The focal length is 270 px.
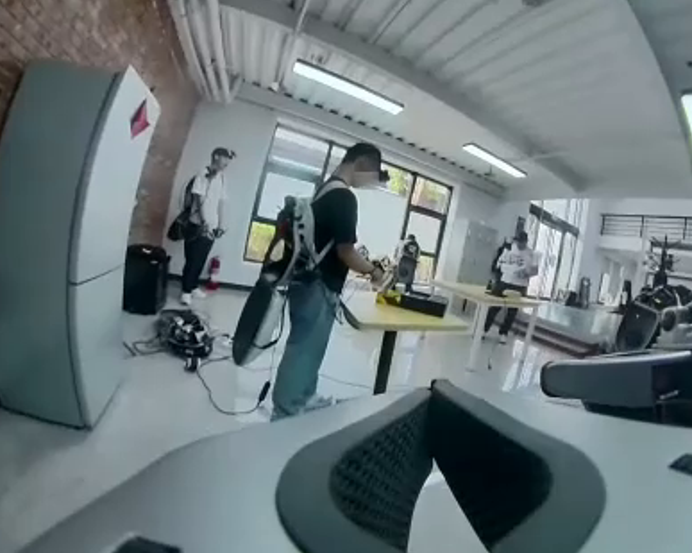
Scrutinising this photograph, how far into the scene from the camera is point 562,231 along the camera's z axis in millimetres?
3739

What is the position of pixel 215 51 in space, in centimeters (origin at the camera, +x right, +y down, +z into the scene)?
(-136.4, -201.1, 206.9)

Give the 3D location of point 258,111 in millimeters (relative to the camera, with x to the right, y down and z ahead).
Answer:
(-1390, -2326, 3641)

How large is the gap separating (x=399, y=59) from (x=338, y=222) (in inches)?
82.30

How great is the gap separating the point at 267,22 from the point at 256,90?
5.894 feet

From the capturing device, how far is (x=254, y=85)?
3.379 meters

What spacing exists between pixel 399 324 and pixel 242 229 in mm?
3372

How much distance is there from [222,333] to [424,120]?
3483mm

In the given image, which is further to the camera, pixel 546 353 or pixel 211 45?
pixel 546 353

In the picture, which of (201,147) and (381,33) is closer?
(381,33)

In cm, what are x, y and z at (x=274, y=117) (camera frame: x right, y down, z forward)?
(-116.5, -229.8, 373.6)

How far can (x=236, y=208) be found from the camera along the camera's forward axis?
3.852 metres

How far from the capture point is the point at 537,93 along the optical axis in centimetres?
183.8

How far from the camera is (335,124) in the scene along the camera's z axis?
12.582 ft

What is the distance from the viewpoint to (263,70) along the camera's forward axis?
2964mm

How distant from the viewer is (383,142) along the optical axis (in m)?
4.099

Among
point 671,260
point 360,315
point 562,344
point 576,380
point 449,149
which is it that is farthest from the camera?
point 449,149

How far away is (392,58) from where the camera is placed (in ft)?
6.855

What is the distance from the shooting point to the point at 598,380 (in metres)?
0.117

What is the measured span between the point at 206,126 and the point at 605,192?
600.9 centimetres

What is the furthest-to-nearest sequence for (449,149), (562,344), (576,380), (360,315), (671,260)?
(449,149) → (562,344) → (671,260) → (360,315) → (576,380)

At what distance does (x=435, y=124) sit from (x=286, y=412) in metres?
3.691

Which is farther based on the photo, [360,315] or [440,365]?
[440,365]
